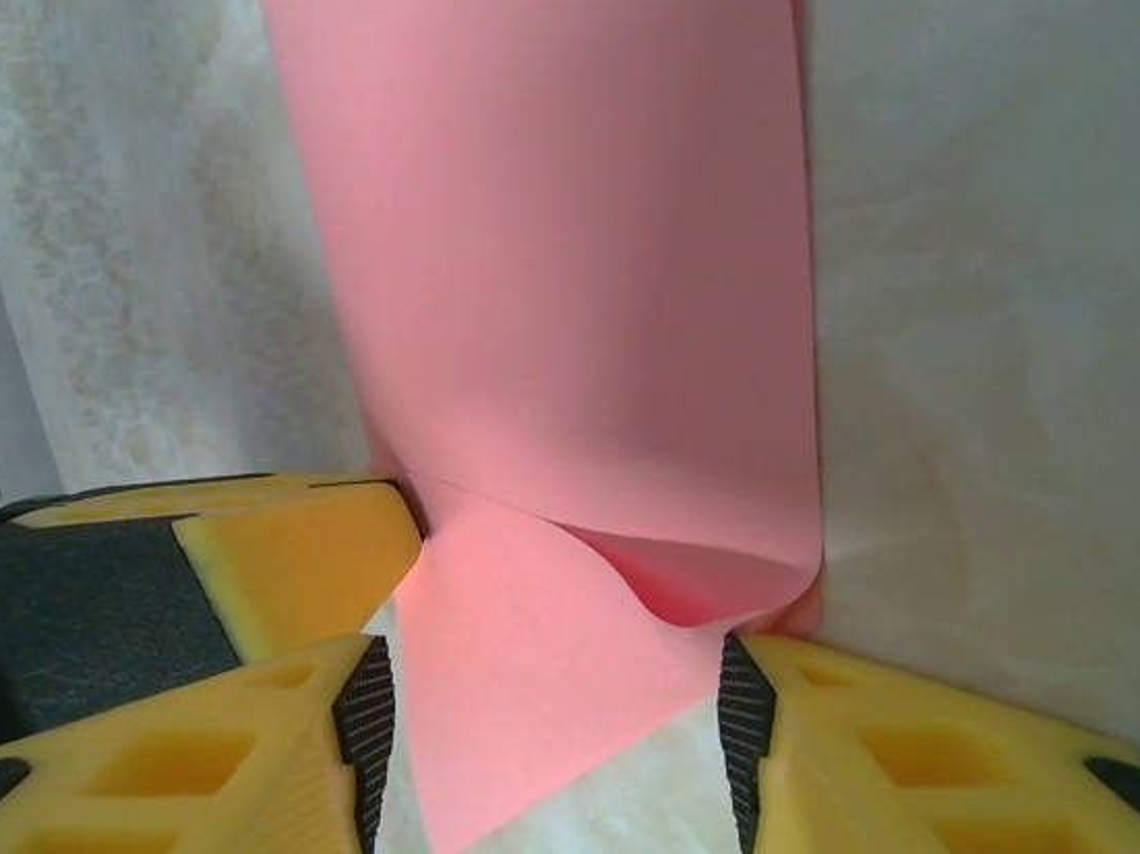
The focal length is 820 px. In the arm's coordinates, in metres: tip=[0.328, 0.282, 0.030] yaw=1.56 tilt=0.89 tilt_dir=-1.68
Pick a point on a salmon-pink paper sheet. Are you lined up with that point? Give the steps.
Salmon-pink paper sheet: pixel (536, 56)
Where the gripper would land if it went straight down: (671, 606)
Gap right in the image ≈ -0.026 m
Gap up in the image ≈ 0.066 m
Image right, in the arm's axes = (cos(yaw), sin(yaw)) = (cos(1.56), sin(1.56)) = (0.011, 1.000)
Image up, in the arm's axes = (-sin(yaw), cos(yaw)) = (-1.000, 0.011)
Move = gap right · image right + gap up · image up = -0.026 · (0.011, 1.000) + 0.066 · (-1.000, 0.011) = (-0.066, -0.025) m
New position = tip + move = (0.328, 0.282) + (-0.066, -0.025) = (0.262, 0.257) m
Length of the move = √((-0.066)² + (-0.025)²) = 0.071 m
Lined up (within 0.02 m)? 0.071 ≥ 0.02, so no
